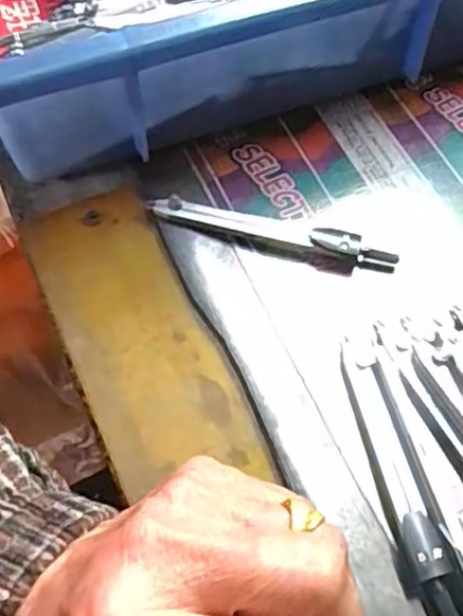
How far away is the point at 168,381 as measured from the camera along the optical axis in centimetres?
27.4

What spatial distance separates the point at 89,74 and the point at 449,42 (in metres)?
0.202

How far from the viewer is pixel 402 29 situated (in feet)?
1.037

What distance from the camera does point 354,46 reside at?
317 millimetres

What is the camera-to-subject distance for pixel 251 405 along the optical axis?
0.268 m

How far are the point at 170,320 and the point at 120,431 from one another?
51 millimetres

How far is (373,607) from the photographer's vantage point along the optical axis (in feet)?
0.748

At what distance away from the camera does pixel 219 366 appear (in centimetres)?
27.8

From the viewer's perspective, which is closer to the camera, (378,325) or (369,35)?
(378,325)

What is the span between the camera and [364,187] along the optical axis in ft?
1.068

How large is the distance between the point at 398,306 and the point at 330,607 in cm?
15.4

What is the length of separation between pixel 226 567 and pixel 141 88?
0.642 feet

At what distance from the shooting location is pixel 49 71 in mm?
253

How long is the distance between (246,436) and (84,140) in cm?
15.2

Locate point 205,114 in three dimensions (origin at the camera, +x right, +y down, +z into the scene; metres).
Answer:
(-0.012, -0.094, 0.323)

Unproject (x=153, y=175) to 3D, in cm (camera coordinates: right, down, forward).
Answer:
(-3.7, -6.4, 32.5)

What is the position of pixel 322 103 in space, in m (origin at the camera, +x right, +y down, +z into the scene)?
(0.050, -0.112, 0.358)

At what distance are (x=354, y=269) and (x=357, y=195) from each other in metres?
0.041

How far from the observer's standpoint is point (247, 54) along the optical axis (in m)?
0.290
